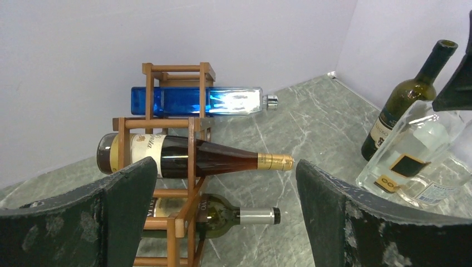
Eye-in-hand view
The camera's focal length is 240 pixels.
Operator: Suppose the image is mirrored top-to-bottom; is the blue bottle at pixel (x=233, y=101) then positioned lower in it than the dark wine bottle at pixel (x=219, y=215)?
Robot: Yes.
Operator: Sweeping right in the camera image, does the gripper travel away from or toward the dark label at pixel (x=408, y=165)?
Robot: Toward.
Operator: Which way should the dark label at pixel (x=408, y=165) slide to reach the farther side edge of the photo, right or left?
Robot: Left.
